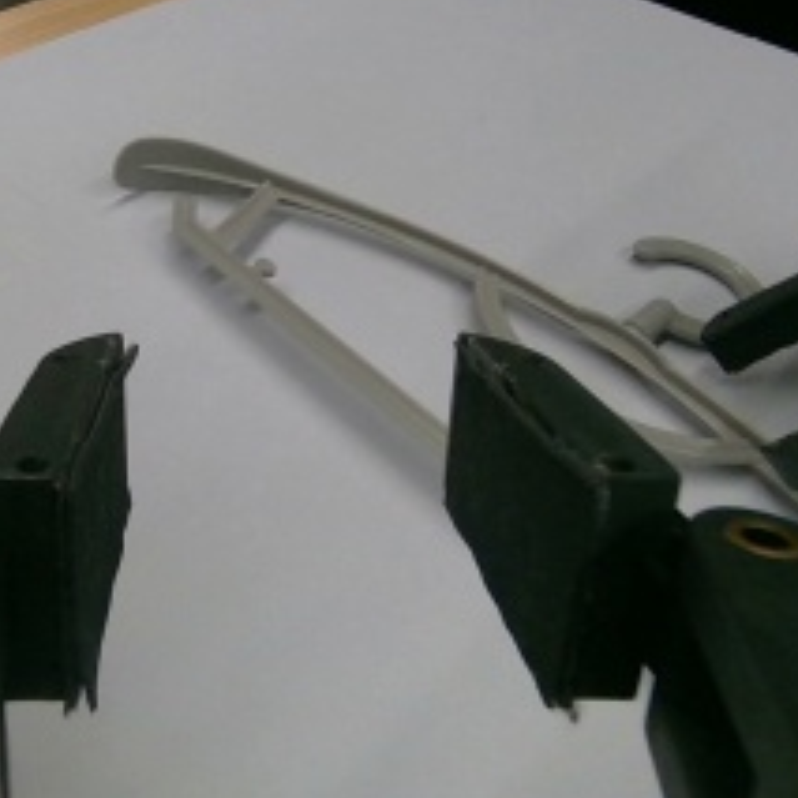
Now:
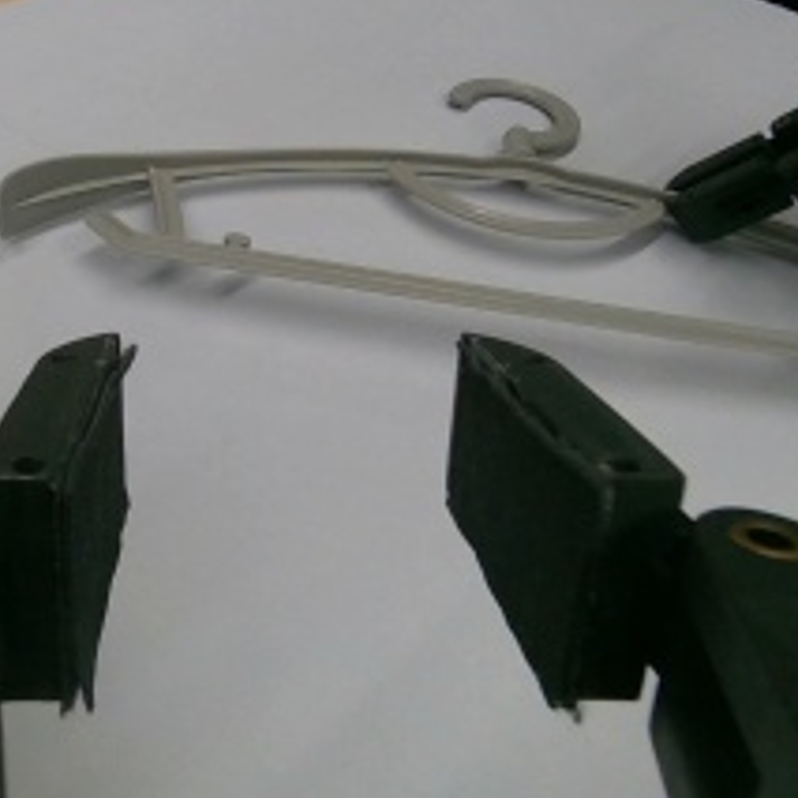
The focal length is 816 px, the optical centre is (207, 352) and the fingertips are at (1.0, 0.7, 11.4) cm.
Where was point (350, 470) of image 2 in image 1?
[354, 490]
